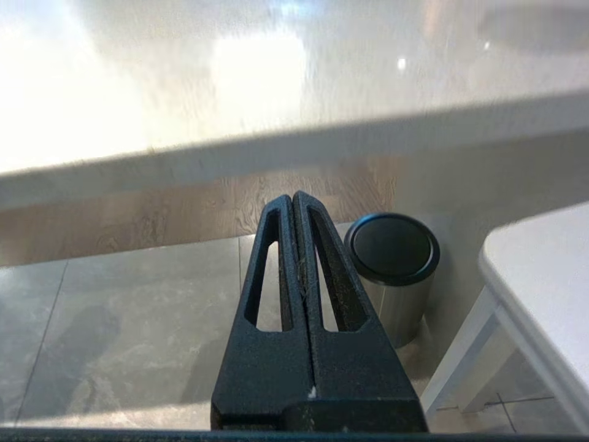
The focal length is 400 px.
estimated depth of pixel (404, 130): 319mm
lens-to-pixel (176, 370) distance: 986mm
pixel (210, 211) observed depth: 1344mm
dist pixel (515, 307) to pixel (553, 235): 91mm
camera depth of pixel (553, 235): 364mm
